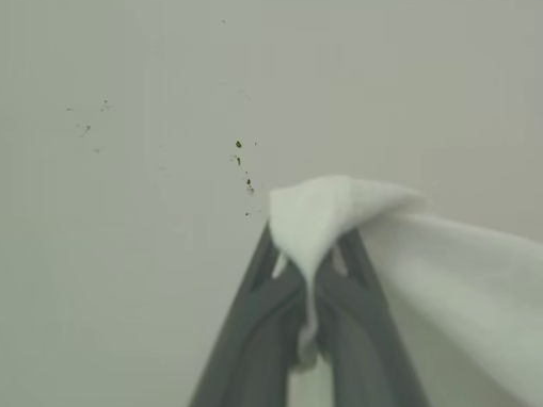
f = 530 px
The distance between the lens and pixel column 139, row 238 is 0.355 m.
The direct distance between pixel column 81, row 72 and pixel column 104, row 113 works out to 0.033 m.
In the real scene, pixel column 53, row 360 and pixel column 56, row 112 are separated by 0.158 m, point to point.
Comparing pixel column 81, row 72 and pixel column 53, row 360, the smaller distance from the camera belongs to pixel column 53, row 360.
